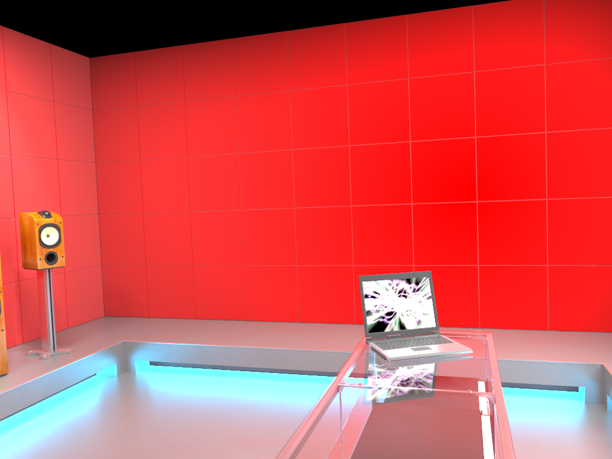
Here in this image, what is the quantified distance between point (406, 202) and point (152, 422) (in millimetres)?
2475

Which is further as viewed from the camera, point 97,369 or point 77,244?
point 77,244

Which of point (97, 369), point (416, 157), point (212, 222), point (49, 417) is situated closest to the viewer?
point (49, 417)

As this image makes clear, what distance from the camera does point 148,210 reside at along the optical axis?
498cm

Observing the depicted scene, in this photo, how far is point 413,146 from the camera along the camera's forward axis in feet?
13.9

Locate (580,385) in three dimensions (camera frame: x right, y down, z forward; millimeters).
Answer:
(1687, 959, 3264)

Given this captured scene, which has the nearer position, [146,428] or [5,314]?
[146,428]

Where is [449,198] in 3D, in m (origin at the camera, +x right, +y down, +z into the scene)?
(1.13, -0.24, 4.19)

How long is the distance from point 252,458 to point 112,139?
346 cm

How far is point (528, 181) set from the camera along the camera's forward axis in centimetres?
401

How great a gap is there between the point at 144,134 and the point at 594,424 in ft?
13.8

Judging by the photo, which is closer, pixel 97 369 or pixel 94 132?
pixel 97 369

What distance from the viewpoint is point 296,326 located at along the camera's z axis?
4.50 m

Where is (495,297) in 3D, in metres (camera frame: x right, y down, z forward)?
(1.48, 0.53, 4.13)

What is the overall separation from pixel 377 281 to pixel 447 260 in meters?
2.10

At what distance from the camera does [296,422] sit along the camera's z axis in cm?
313

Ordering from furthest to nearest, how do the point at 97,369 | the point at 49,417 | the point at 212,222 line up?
the point at 212,222, the point at 97,369, the point at 49,417

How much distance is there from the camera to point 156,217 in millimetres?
4964

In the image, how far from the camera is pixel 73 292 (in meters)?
4.80

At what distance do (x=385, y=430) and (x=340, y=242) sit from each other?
309 cm

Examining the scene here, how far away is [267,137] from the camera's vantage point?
4.60 meters

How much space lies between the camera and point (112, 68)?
5002 millimetres

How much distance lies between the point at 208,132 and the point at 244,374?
7.00ft
